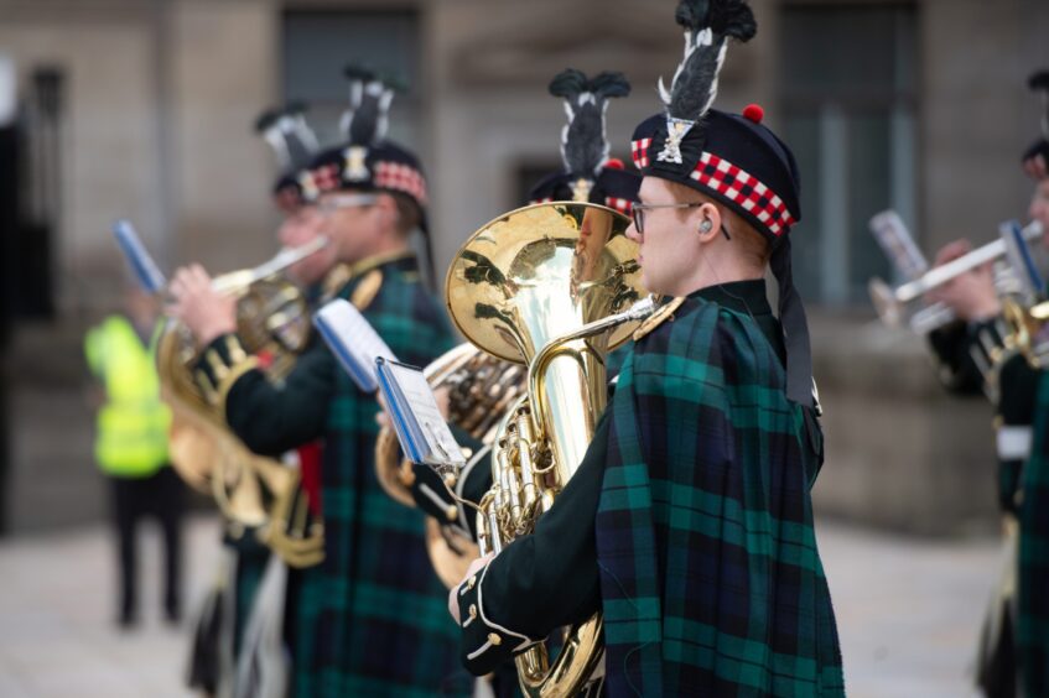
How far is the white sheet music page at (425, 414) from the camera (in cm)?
603.5
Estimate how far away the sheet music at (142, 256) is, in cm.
1037.5
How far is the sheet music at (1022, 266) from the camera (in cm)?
1039.8
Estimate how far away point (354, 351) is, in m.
7.504
